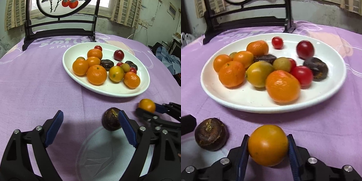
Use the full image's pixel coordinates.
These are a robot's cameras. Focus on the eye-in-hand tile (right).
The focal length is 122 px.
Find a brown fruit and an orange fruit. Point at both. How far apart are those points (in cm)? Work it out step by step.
Brown fruit: pixel (211, 134), depth ≈ 12.3 cm
Orange fruit: pixel (268, 145), depth ≈ 9.6 cm
Difference across the image ≈ 6.4 cm
Depth difference = 12.3 - 9.6 = 2.7 cm
Total distance = √(difference across the image² + depth difference²) = √(6.4² + 2.7²) = 6.9 cm
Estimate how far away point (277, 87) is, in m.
0.137
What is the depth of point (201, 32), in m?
1.122
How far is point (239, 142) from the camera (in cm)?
13.5
